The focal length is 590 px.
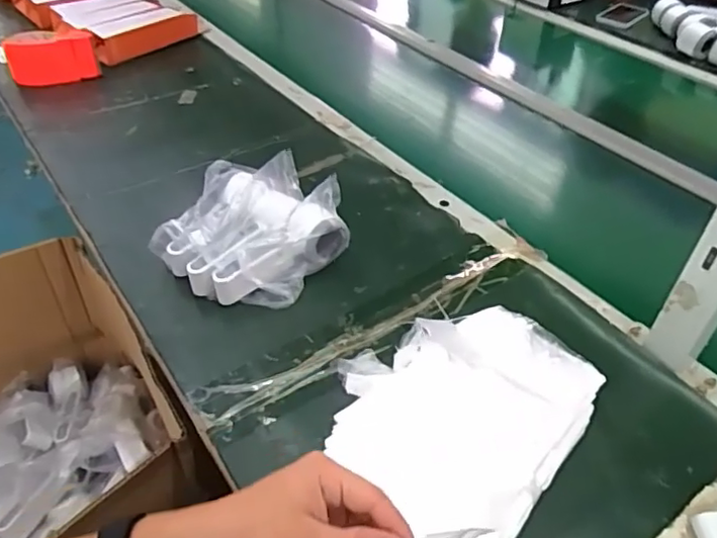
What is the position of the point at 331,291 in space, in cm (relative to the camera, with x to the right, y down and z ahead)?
(-3.1, 2.6, 66.1)

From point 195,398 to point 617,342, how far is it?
425mm

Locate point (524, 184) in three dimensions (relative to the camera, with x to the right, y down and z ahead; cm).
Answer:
(76.6, -39.0, 272.4)

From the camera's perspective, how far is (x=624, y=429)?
0.537 meters

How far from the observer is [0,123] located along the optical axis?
91.23 inches

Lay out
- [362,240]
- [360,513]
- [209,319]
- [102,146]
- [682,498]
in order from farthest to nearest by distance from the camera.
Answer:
[102,146] → [362,240] → [209,319] → [682,498] → [360,513]

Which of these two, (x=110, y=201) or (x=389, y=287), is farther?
(x=110, y=201)

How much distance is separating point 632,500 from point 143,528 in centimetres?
38.6

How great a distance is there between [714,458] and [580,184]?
220.0 cm

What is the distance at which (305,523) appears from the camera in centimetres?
33.7

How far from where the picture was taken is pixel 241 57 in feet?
3.753

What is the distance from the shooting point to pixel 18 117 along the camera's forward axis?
92.5cm

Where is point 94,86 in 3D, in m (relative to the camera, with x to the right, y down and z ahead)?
(-0.462, -0.319, 1.022)

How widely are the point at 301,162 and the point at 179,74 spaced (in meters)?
0.363

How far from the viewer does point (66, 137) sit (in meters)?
0.896

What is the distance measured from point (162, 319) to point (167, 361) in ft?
0.197

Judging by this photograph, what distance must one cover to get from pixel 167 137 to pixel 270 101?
0.640ft

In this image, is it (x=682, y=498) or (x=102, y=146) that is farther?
(x=102, y=146)

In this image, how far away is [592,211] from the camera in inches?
99.21

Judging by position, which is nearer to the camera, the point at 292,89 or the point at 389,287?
the point at 389,287

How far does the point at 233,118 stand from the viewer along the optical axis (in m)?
0.969

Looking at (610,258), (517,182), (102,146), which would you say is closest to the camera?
(102,146)

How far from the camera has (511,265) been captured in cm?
68.5
